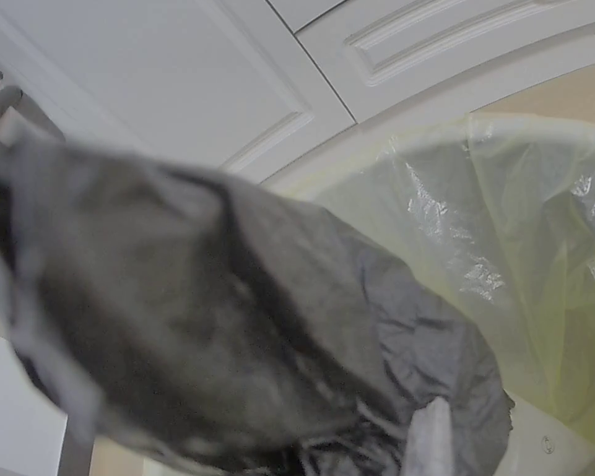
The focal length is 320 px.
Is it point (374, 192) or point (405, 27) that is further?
point (405, 27)

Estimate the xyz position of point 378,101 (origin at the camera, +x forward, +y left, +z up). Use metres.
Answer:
(0.519, -0.126, 0.233)

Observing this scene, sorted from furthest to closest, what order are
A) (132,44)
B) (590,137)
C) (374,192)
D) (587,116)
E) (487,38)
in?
(132,44) > (487,38) > (587,116) > (374,192) > (590,137)

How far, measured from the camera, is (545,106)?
1.314 feet

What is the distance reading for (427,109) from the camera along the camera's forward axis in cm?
51.7

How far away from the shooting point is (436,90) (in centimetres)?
48.9

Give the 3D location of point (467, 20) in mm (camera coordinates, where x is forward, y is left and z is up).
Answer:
(398, -227, 338)

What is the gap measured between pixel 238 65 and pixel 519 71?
0.455 meters

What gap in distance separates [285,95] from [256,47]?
9.0 cm

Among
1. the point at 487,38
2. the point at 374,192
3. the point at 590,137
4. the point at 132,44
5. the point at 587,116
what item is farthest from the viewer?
the point at 132,44

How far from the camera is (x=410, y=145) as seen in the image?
127mm

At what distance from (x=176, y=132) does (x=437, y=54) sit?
0.462 m

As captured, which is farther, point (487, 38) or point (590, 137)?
point (487, 38)

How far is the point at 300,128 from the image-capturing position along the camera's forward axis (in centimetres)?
57.3

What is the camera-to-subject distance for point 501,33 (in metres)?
0.395

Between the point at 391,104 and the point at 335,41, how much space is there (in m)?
0.139

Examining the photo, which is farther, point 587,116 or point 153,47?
point 153,47

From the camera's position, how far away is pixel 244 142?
60.4 centimetres

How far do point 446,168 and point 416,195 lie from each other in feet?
0.059

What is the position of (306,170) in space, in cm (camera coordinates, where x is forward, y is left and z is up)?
(64.0, -1.6, 13.2)

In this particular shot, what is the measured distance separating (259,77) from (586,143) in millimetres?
517

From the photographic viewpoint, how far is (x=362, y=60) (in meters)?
0.474

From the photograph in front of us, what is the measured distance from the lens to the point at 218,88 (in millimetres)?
531
